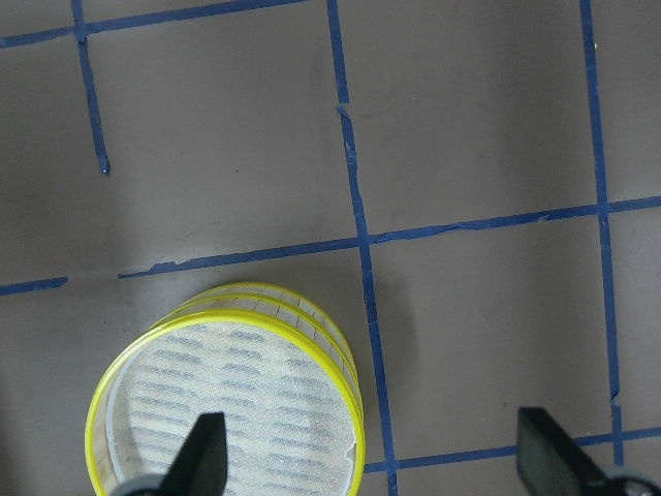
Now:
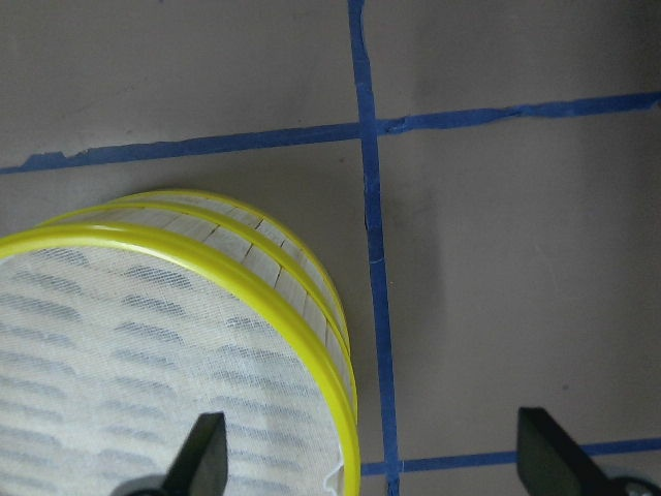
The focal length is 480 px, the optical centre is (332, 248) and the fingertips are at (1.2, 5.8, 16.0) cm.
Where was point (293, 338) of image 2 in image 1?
[326, 367]
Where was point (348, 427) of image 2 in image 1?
[359, 422]
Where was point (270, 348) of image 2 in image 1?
[311, 376]
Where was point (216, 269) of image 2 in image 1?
[283, 331]
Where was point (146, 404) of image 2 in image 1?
[238, 413]
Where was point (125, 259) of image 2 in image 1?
[229, 328]
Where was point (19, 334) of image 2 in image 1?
[165, 373]
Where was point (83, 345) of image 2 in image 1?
[202, 378]
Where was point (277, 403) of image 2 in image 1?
[315, 409]
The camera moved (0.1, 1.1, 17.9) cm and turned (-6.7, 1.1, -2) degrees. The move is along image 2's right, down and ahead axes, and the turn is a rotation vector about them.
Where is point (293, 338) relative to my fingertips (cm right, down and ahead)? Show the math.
Match in image 1: (326, 367)
Lens distortion: small
Without the rotation = (326, 367) rotated by (6.7, -1.1, 2) degrees = (314, 308)
Disparity in y = 308 − 338 = -30 px
Pixels from centre = 308 − 248 = 60 px
Depth = (focal length × move down − pixels from centre × move ahead) ÷ disparity = (480 × 1.1 − 60 × 17.9) ÷ (-30) = (528 − 1074) ÷ (-30) = -546 ÷ (-30) = 18.2 cm
Right of the camera = (x − centre x) × depth ÷ focal length = (293 − 332) × 18.2 ÷ 480 = -1.5 cm
Down from the camera = (y − centre y) × depth ÷ focal length = (338 − 248) × 18.2 ÷ 480 = 3.4 cm
Offset = (right, down, depth) − fingertips = (-1.5, 3.4, 18.2) − (1.2, 5.8, 16.0) = (-2.7, -2.4, 2.2) cm
Would closing now pinch that exact spot? no
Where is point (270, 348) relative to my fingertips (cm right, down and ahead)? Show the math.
Match in image 1: (311, 376)
Lens distortion: small
Without the rotation = (311, 376) rotated by (6.7, -1.1, 2) degrees = (299, 317)
Disparity in y = 317 − 348 = -31 px
Pixels from centre = 317 − 248 = 69 px
Depth = (focal length × move down − pixels from centre × move ahead) ÷ disparity = (480 × 1.1 − 69 × 17.9) ÷ (-31) = (528 − 1235.1) ÷ (-31) = -707.1 ÷ (-31) = 22.8 cm
Right of the camera = (x − centre x) × depth ÷ focal length = (270 − 332) × 22.8 ÷ 480 = -2.9 cm
Down from the camera = (y − centre y) × depth ÷ focal length = (348 − 248) × 22.8 ÷ 480 = 4.8 cm
Offset = (right, down, depth) − fingertips = (-2.9, 4.8, 22.8) − (1.2, 5.8, 16.0) = (-4.1, -1.0, 6.8) cm
Would closing now pinch that exact spot? no
